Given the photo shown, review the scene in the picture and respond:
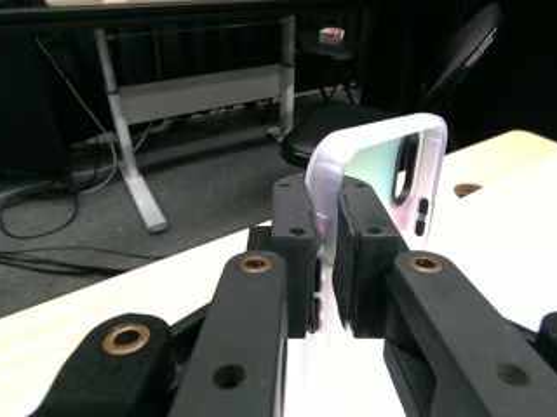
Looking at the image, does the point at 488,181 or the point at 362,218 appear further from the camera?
the point at 488,181

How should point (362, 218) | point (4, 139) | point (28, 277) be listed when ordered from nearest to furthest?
point (362, 218) < point (28, 277) < point (4, 139)

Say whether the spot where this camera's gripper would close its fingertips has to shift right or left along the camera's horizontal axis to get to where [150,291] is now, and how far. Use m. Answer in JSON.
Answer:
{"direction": "left", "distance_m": 0.123}

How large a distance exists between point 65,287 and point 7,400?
1.045 metres

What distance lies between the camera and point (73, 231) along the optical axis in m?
1.378

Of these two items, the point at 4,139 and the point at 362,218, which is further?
the point at 4,139

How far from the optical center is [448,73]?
2.320 ft

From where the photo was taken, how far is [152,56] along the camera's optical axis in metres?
1.638

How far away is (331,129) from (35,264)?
1.034m

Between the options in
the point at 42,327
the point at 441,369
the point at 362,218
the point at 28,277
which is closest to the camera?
the point at 441,369

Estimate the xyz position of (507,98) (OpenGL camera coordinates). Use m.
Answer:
(0.751, 0.363, -1.199)

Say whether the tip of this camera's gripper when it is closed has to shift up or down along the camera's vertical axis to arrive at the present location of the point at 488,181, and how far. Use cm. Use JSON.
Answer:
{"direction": "up", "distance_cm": 3.6}

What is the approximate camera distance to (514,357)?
0.051 metres

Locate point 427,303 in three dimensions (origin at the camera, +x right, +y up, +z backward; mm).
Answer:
(25, -16, -63)

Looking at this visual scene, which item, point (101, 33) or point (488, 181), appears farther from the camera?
point (101, 33)

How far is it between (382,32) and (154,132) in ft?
4.089

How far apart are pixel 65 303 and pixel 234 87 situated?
1.460 meters

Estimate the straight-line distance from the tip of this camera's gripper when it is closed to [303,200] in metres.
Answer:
0.013

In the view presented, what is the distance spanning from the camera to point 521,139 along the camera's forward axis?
1.868ft

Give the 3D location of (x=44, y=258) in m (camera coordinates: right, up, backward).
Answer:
(-0.769, -0.164, -1.272)

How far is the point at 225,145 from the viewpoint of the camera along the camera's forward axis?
6.310ft

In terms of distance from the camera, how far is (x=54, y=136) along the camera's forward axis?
4.545ft

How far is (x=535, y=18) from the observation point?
1.083 m

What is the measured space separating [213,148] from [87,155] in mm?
579

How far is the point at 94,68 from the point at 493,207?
5.486 ft

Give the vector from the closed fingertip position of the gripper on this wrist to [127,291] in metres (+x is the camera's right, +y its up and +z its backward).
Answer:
(-0.142, -0.068, -0.214)

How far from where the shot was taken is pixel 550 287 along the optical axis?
0.307 metres
